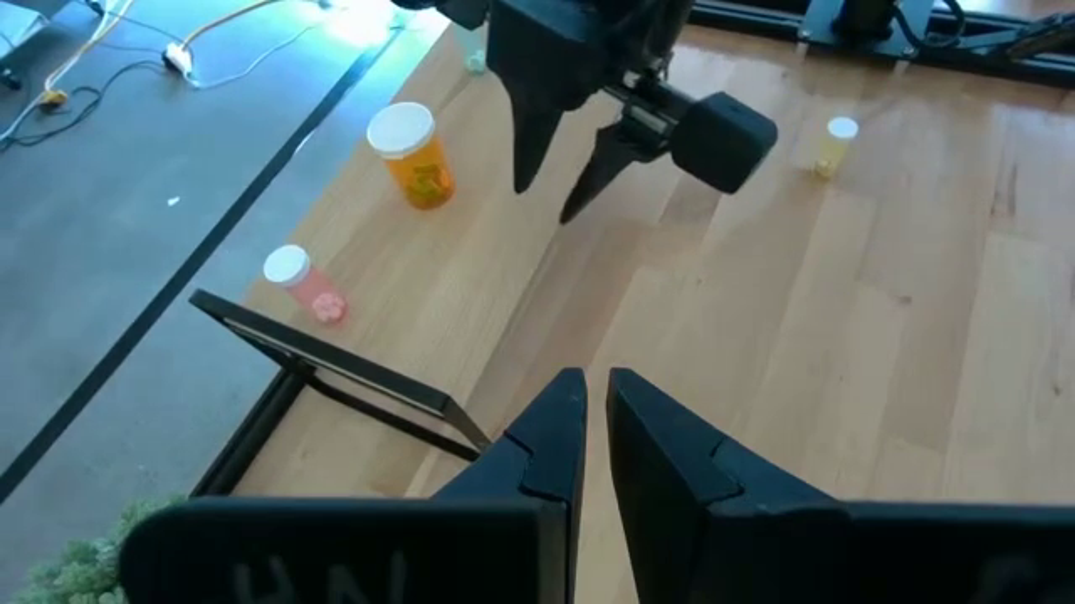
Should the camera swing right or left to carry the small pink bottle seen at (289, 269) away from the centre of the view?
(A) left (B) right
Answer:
(B)
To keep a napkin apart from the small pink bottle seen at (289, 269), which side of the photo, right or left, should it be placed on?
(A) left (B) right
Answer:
(B)
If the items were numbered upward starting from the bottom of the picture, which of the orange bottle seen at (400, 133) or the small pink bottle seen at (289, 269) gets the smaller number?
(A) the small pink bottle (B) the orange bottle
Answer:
(A)
